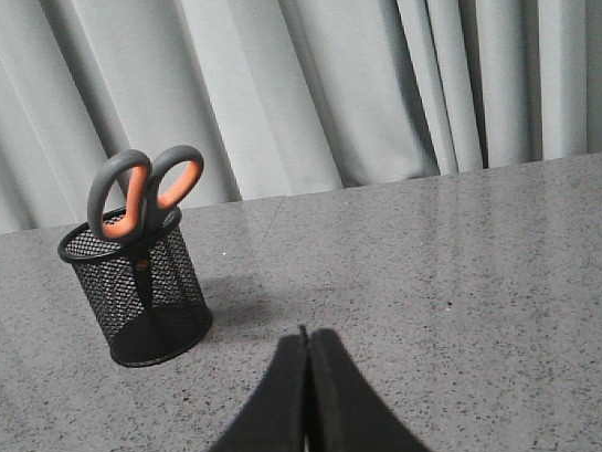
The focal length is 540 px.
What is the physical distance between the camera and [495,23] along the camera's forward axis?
549 millimetres

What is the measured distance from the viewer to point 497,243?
0.45 metres

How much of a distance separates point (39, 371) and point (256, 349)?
17.8 centimetres

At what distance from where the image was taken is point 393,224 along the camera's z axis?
520 millimetres

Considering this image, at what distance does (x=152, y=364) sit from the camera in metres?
0.40

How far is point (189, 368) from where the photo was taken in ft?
1.27

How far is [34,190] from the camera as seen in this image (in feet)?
2.48

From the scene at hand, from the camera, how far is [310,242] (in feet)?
1.73

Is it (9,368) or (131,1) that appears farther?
(131,1)

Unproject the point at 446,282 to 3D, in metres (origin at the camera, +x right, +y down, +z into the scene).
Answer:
(0.112, 0.043, 0.415)

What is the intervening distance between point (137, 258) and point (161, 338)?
69 mm

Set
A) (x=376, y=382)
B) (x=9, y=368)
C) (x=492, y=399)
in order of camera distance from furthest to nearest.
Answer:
(x=9, y=368), (x=376, y=382), (x=492, y=399)

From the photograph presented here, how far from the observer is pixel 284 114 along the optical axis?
23.76 inches

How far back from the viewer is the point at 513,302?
0.38m

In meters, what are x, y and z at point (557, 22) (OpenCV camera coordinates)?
(0.250, -0.198, 0.529)

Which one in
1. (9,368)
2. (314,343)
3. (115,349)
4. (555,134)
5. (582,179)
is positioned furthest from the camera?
(555,134)

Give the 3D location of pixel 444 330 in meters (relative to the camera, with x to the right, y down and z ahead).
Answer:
(0.097, 0.071, 0.364)

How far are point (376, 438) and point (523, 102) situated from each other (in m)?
0.58

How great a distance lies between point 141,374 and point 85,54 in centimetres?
42.5

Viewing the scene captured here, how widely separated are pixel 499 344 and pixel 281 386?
0.29 metres

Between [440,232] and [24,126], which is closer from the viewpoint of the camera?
[440,232]

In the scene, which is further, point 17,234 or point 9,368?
point 17,234

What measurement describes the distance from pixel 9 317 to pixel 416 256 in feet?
1.27
